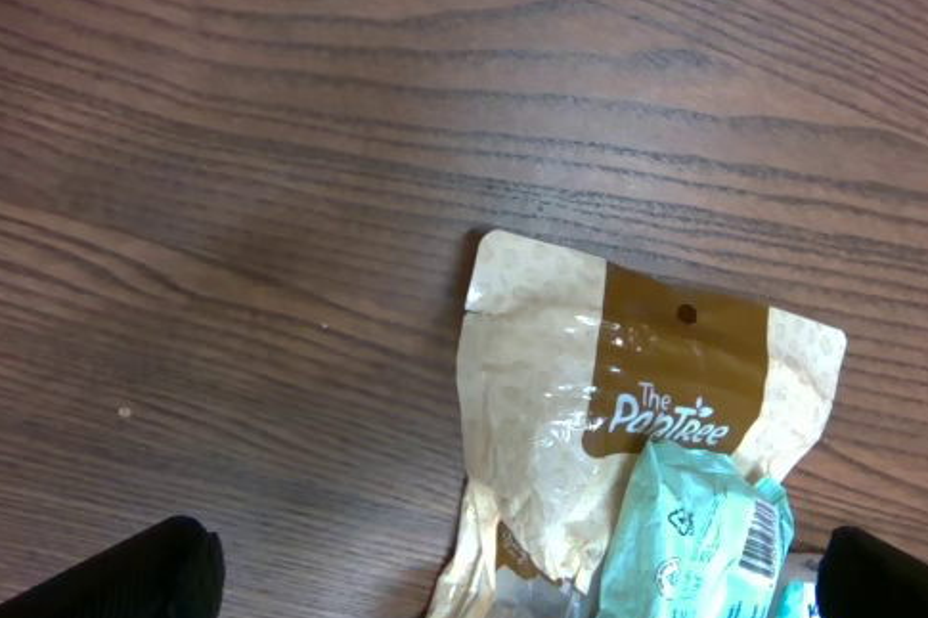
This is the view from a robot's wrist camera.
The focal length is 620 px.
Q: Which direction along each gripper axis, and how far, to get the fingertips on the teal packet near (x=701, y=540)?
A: 6.1 centimeters to the right, 7.7 centimeters down and 8.2 centimeters forward.
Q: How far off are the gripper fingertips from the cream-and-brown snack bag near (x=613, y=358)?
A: 11.3 centimeters.
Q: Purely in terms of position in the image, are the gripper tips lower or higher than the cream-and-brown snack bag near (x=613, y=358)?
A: Lower.
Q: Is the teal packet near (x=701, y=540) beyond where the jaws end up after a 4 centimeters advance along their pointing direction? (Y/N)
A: Y.
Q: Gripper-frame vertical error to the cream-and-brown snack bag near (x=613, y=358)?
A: 2.3 centimeters down.
